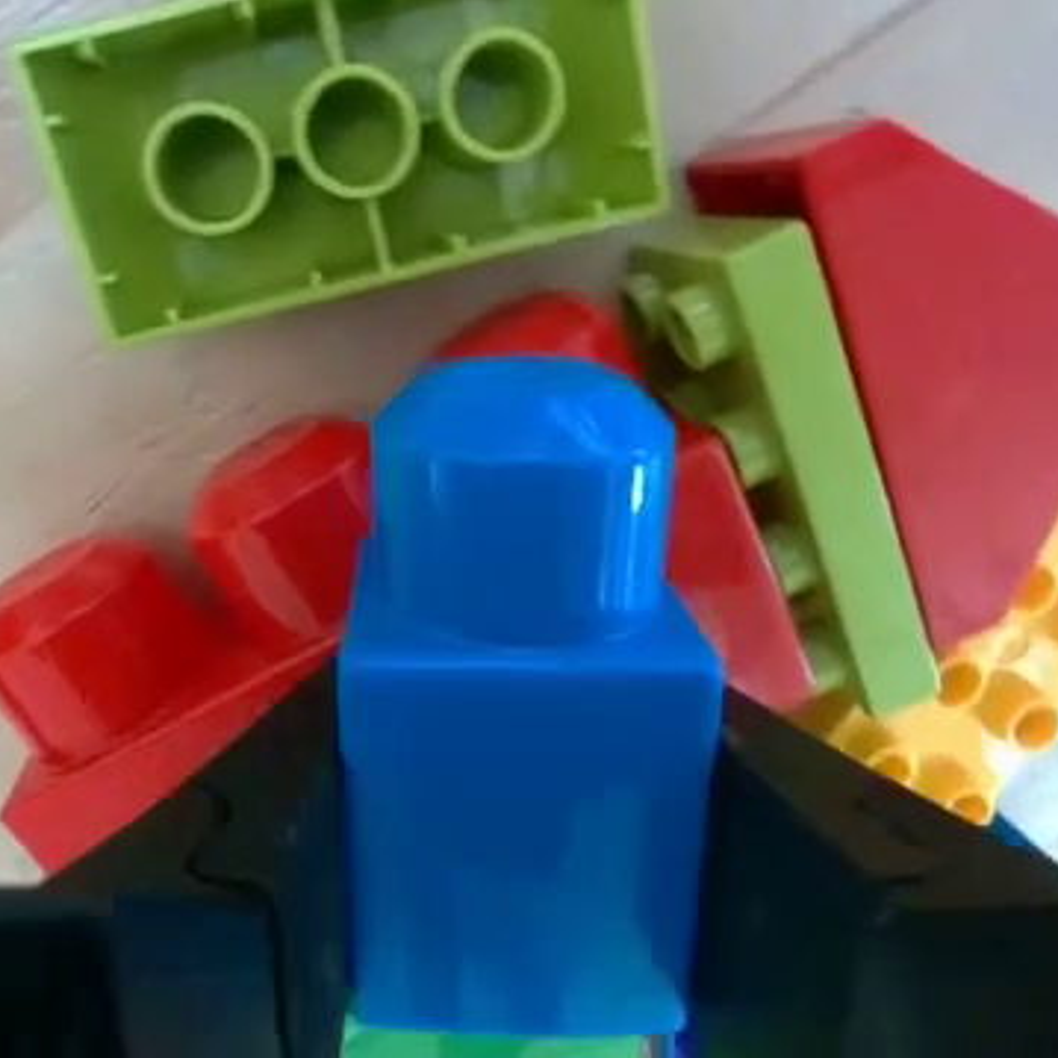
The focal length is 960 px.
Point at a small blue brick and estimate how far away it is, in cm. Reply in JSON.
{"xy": [529, 676], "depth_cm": 7.8}
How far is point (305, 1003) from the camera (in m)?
0.069
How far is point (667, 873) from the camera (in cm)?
8.2
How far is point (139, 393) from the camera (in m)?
0.128
